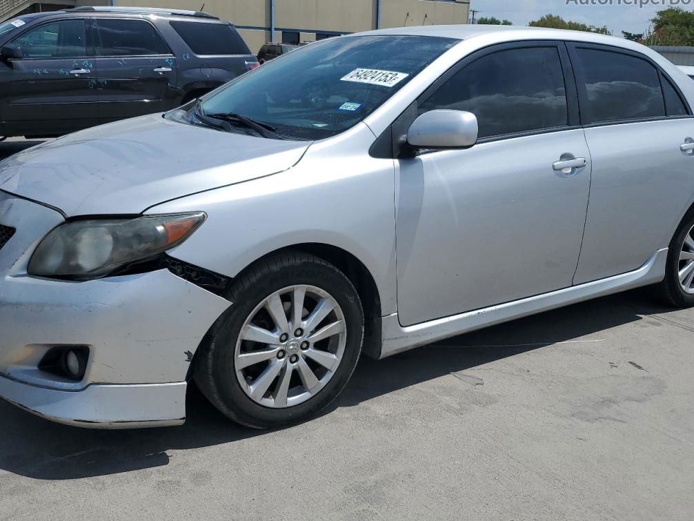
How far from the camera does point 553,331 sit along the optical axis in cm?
470

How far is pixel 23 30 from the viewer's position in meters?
9.33

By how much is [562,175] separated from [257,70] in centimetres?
186

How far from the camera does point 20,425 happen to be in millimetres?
3277

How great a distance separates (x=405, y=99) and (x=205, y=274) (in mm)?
1271

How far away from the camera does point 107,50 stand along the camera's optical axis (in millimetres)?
9766

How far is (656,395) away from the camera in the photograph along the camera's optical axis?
3.86 meters

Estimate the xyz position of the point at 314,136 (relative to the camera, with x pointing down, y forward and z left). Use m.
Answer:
(-0.54, 3.41, 0.14)

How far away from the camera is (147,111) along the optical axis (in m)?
9.95

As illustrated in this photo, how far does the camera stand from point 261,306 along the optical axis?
310cm

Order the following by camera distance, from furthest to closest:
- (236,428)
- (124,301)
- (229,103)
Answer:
1. (229,103)
2. (236,428)
3. (124,301)

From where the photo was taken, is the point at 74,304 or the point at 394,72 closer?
the point at 74,304

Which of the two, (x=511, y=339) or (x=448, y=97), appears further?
(x=511, y=339)

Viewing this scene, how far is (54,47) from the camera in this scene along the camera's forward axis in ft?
31.2

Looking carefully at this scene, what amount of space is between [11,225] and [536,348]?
2.83 metres

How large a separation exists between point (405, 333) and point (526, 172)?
103cm

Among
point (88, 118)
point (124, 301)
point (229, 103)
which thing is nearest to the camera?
point (124, 301)

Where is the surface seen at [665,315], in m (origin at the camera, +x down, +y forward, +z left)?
(0.36, 5.09, -2.09)

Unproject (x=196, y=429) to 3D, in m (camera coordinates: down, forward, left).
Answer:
(0.73, 3.32, 0.64)

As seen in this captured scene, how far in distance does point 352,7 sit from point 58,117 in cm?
3899

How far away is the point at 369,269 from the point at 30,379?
4.69 ft

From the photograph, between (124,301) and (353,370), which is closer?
(124,301)

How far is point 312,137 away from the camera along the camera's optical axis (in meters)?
3.41
